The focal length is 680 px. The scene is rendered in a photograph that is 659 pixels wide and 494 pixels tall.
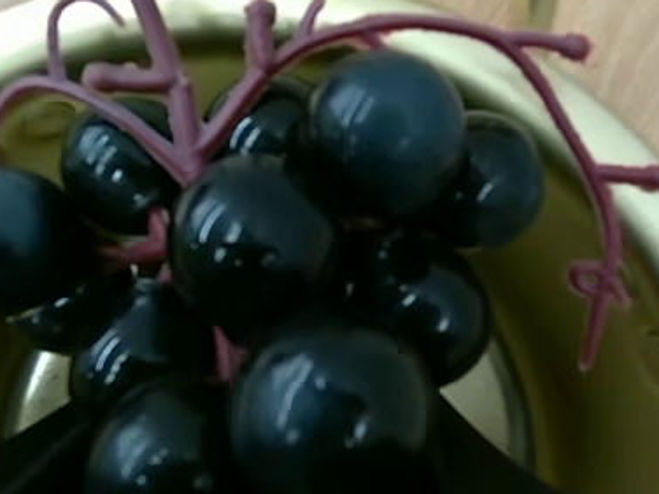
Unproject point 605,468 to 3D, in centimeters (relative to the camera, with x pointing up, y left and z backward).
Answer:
(-3.9, -4.9, -12.1)

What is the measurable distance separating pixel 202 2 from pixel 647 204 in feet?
0.241

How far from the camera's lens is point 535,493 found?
0.074 meters

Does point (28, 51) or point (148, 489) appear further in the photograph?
point (28, 51)

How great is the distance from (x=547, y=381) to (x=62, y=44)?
0.363 ft

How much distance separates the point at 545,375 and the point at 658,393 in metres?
0.037

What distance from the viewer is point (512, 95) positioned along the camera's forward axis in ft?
0.340

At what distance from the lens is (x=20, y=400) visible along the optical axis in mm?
156

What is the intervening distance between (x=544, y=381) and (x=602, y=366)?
0.084 feet

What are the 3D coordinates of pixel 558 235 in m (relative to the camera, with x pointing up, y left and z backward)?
(0.002, -0.039, -0.115)

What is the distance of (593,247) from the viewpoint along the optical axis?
109 mm

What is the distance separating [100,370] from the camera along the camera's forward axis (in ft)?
0.312

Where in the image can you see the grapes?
[255,267]

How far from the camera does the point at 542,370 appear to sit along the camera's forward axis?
0.141 meters

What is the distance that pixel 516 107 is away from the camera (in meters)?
0.104

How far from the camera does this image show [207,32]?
10.6 cm
